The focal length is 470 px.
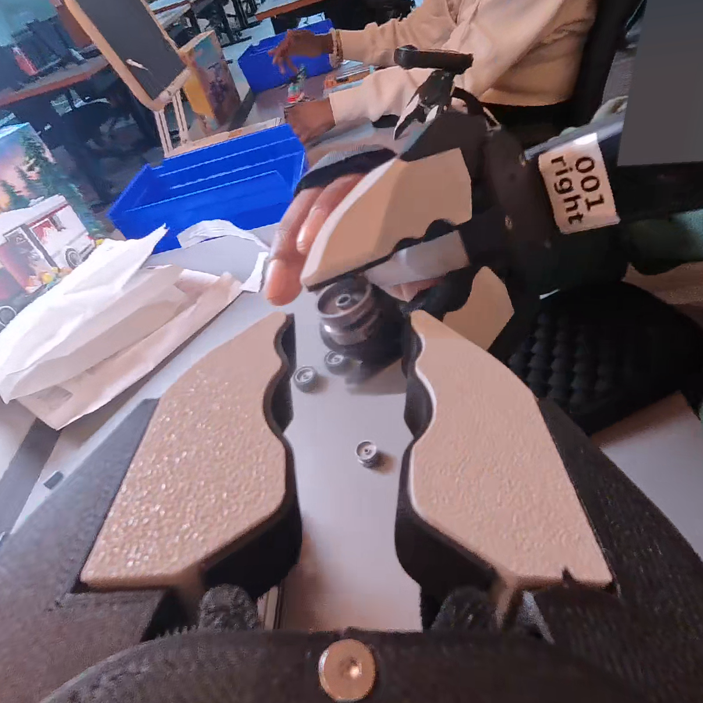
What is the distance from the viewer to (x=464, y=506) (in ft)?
0.238

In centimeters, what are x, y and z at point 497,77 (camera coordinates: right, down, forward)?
(28.2, -52.9, 90.0)

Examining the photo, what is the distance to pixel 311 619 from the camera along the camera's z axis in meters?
0.299

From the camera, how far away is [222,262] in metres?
0.664

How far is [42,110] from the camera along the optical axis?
3.024 m

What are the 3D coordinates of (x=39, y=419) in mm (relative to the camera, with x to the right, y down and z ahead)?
(-343, 75, 518)

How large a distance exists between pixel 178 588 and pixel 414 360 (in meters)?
0.067

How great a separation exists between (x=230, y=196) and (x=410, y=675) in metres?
0.722

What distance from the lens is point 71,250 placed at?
63.3 centimetres

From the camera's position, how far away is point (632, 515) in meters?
0.072

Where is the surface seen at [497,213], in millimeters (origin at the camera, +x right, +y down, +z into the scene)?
(60, -57, 192)

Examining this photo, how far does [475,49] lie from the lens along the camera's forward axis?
882 millimetres

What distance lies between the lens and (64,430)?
0.495 metres

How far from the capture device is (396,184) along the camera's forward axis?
0.145 metres
